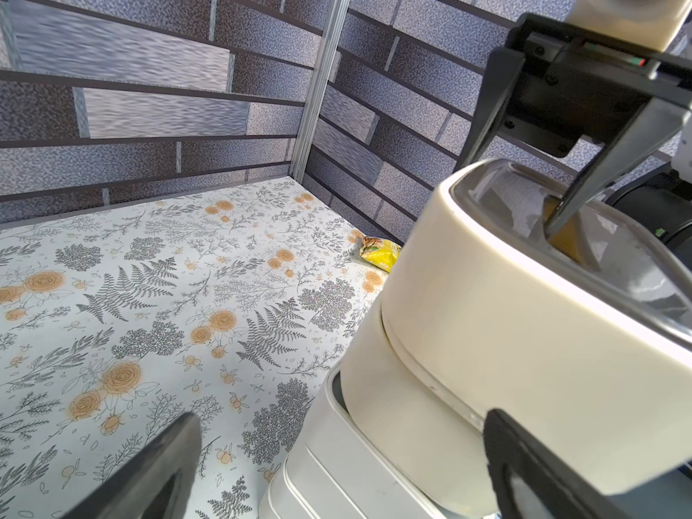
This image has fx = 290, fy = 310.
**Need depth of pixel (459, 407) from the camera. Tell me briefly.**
About 126 mm from the camera.

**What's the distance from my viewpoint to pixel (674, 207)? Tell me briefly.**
It's 316 mm away.

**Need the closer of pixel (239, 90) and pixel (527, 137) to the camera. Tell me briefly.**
Should be pixel (527, 137).

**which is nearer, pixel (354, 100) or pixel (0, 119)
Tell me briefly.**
Pixel (0, 119) is in front.

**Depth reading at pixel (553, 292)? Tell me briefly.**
Depth: 93 mm.

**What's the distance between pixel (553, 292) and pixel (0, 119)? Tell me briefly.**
It's about 683 mm.

